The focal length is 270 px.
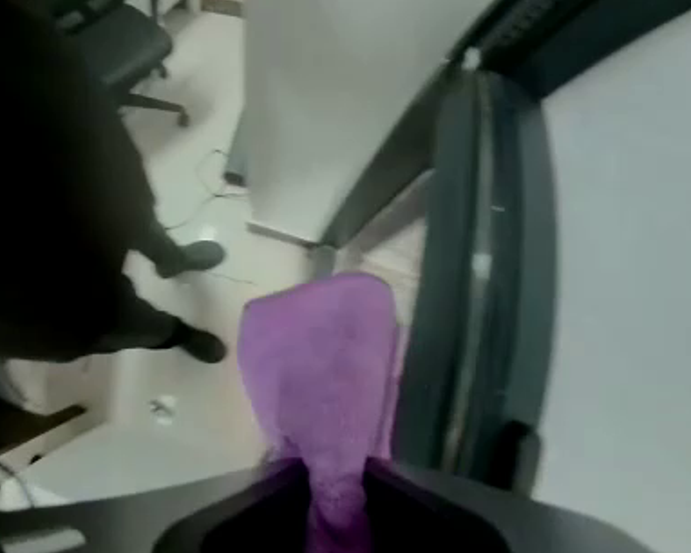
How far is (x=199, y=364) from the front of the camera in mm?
1061

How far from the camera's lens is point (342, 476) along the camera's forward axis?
83mm

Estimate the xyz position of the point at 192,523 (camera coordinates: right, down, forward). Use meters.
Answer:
(-0.034, 0.053, 0.040)

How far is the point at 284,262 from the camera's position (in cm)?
129.0

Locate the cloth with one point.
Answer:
[322,362]

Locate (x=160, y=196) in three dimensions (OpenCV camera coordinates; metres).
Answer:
(-0.969, -0.455, 1.285)

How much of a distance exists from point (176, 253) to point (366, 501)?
1.213 meters

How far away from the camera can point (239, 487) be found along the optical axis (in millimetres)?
60

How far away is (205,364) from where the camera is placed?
41.97 inches

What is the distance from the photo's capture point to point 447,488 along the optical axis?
0.198 feet

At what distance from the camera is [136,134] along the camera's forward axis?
1371mm

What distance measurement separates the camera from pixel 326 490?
8.0 centimetres
